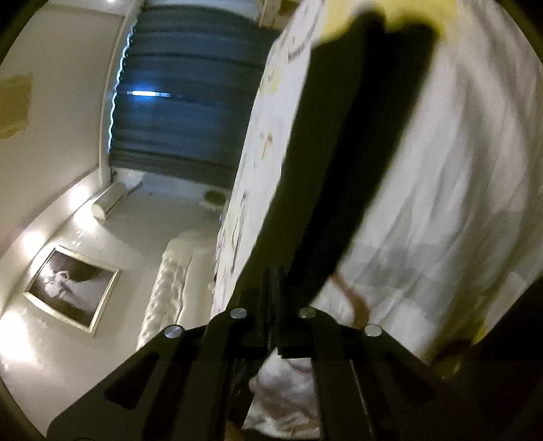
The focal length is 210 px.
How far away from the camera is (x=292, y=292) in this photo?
9.6 cm

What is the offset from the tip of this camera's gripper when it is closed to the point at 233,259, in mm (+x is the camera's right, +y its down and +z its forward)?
(-130, 97, 555)

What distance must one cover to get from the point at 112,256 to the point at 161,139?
2.007 meters

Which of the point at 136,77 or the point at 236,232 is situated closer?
the point at 236,232

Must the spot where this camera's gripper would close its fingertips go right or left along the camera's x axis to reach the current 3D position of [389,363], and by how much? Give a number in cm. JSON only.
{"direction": "right", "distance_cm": 3.8}

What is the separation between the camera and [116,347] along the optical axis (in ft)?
3.710

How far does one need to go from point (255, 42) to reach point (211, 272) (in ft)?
10.174

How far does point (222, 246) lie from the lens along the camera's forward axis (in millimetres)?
1638

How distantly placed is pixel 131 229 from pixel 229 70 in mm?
2666

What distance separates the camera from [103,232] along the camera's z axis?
2.148 metres

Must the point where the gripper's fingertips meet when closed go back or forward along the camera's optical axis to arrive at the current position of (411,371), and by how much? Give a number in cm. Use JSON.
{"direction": "back", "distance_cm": 8.7}

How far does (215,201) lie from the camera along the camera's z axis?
305.1cm

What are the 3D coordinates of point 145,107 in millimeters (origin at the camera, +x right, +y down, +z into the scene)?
(-2046, -1820, 2534)

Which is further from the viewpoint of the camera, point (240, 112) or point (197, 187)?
point (197, 187)

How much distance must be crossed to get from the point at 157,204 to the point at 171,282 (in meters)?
1.858

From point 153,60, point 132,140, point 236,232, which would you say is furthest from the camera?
point 132,140

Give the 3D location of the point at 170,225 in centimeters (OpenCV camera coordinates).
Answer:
(-143.3, 8.4, 267.6)

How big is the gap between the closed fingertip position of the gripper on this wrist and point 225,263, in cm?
98.1

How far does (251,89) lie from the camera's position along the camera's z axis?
102.64 inches

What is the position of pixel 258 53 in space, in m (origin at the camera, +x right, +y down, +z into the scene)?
(-0.205, -2.419, 2.304)

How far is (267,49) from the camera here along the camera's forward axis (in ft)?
7.468

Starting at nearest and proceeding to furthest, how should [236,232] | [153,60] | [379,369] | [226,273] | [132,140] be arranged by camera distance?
[379,369], [236,232], [226,273], [153,60], [132,140]

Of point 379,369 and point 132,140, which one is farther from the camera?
point 132,140

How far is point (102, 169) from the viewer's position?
2723mm

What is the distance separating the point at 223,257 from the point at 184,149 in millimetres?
2497

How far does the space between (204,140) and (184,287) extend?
2.310m

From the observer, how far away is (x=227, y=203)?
2954mm
